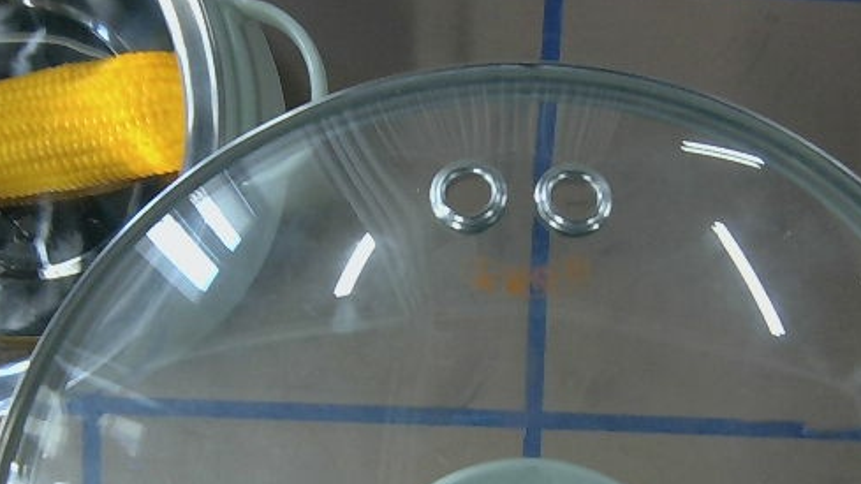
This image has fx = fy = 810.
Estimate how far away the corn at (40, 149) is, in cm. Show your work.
Physical span ≈ 5.0 cm
Endpoints: (26, 74), (48, 191)
Span in pixels = √((48 - 26)² + (191 - 74)²) = 119 px
Depth = focal length × physical span / span in pixels = 810 × 5.0 / 119 = 34.0 cm
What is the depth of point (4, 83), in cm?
35.2
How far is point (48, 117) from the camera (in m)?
0.342
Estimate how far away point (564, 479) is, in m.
0.154
